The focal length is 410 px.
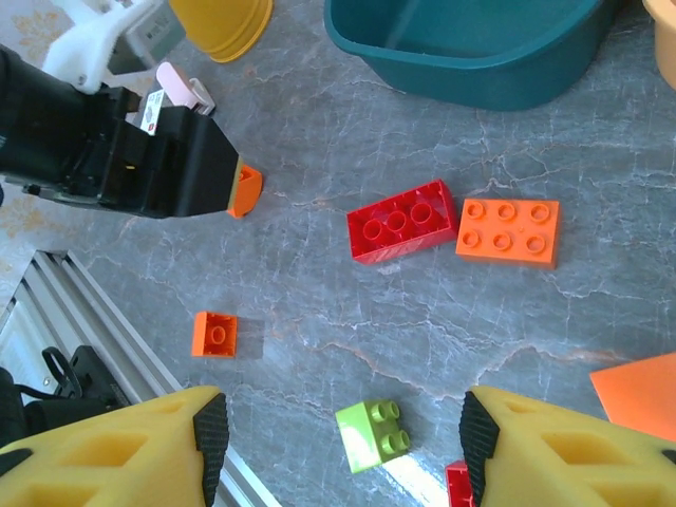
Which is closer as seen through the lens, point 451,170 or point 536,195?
point 536,195

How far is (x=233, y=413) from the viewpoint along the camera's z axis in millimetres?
302

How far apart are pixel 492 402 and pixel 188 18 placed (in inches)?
16.21

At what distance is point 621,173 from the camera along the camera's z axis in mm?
207

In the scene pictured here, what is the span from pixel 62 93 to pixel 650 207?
29.0 centimetres

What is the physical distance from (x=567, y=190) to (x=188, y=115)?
0.209 m

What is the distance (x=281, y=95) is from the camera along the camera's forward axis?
14.30 inches

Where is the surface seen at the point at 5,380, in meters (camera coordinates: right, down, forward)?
(-0.243, 0.094, 0.295)

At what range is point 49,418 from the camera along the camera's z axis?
311 mm

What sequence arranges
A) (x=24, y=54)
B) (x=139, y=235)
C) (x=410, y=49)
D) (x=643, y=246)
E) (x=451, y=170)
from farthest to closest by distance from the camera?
(x=24, y=54) > (x=139, y=235) > (x=410, y=49) > (x=451, y=170) > (x=643, y=246)

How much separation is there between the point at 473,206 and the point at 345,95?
15.5 centimetres

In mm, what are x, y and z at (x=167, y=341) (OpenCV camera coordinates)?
(-154, 81, 362)

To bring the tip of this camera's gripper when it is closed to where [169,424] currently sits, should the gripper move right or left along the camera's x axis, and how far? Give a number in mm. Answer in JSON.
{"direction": "left", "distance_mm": 30}

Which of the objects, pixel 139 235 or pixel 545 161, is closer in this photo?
pixel 545 161

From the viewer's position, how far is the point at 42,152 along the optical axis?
0.644 feet

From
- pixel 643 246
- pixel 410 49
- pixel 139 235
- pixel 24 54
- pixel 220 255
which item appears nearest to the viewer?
pixel 643 246

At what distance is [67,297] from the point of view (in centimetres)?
47.7

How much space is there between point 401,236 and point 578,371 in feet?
0.370

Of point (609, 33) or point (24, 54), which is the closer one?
point (609, 33)

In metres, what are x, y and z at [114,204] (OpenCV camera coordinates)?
(-0.117, -0.024, 0.211)

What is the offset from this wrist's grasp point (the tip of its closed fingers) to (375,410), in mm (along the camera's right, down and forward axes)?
(17, 49, 123)

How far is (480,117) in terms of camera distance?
257mm

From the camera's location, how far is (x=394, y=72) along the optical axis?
0.791ft

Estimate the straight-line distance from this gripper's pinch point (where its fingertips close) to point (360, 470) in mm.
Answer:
139

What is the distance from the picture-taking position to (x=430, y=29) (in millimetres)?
291

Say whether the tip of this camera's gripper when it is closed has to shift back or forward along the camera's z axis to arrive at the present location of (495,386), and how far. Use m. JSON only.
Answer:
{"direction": "forward", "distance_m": 0.120}

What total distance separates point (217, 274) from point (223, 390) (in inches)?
3.74
